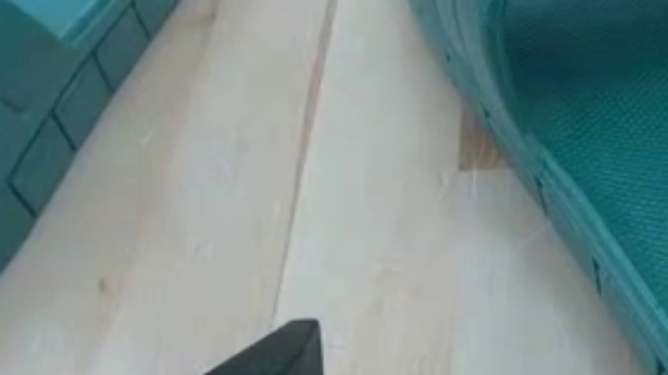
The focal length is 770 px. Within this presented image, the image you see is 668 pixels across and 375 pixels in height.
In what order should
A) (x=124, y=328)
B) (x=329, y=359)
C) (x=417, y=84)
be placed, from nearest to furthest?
(x=329, y=359), (x=124, y=328), (x=417, y=84)

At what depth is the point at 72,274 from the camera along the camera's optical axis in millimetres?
218

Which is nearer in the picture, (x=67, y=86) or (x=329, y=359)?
(x=329, y=359)

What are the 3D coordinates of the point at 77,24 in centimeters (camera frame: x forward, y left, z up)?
(24.8, 7.6, 4.9)

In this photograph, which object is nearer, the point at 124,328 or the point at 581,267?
the point at 581,267

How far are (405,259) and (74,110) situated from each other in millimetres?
117

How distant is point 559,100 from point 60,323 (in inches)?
5.43

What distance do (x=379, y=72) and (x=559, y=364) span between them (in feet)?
0.365

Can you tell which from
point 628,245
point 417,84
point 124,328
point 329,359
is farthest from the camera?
point 417,84

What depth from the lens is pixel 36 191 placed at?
0.234 meters

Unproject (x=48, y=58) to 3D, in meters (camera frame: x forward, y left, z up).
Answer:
(0.233, 0.079, 0.036)

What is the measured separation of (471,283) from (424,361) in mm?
22

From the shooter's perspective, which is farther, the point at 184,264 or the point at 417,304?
the point at 184,264

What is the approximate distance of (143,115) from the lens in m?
0.254

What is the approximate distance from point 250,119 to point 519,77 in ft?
0.286

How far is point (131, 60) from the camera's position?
26.8 centimetres

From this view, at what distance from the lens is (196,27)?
0.278 meters

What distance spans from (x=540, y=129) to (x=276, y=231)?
0.075 metres

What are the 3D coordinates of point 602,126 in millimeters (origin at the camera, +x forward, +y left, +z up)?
(169, -61, 14)

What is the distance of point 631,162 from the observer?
161 millimetres

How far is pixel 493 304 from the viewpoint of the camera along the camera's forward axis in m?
0.175

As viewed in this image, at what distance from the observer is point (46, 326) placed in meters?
0.209

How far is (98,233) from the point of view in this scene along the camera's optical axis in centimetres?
22.5
